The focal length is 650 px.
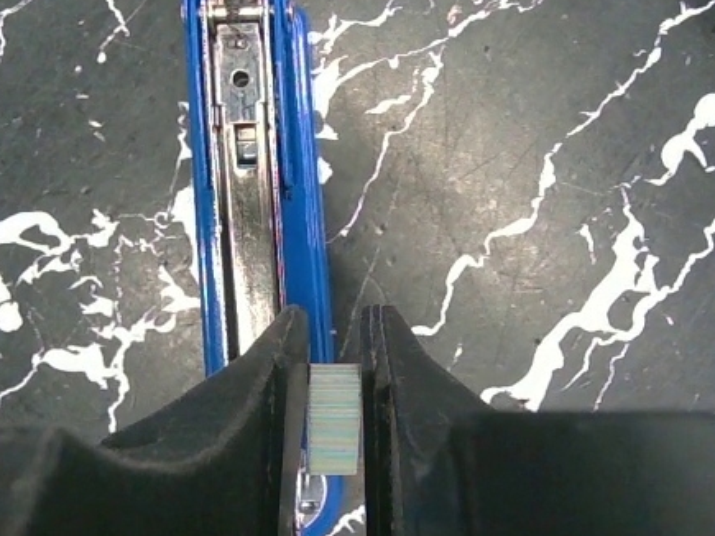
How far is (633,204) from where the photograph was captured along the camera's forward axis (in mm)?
184

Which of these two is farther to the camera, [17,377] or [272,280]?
[17,377]

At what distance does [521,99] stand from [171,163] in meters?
0.10

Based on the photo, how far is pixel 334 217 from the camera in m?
0.18

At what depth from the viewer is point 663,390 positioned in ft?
0.64

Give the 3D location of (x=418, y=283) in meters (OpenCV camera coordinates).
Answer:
(0.017, 0.004, 0.186)

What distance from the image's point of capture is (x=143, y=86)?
0.571 ft

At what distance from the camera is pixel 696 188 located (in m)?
0.18

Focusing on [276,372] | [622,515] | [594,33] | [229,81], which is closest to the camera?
[622,515]

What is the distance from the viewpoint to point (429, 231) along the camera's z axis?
0.18 metres

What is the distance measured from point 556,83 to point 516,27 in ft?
0.06

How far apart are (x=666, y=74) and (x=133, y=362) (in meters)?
0.17

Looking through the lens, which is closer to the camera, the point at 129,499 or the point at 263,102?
the point at 129,499

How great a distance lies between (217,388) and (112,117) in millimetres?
111

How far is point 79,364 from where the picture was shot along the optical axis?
18.6cm

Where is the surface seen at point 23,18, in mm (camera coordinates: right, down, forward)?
(-89, -66, 170)

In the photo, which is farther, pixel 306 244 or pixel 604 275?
pixel 604 275

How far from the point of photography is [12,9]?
0.17m

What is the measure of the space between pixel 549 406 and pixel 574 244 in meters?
0.05

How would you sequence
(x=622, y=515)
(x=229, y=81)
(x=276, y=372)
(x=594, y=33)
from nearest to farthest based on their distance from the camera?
(x=622, y=515), (x=276, y=372), (x=229, y=81), (x=594, y=33)

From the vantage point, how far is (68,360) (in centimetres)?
18.6

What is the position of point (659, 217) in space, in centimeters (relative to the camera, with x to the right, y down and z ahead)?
(8.8, -1.5, 18.5)

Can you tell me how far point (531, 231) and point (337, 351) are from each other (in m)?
0.07
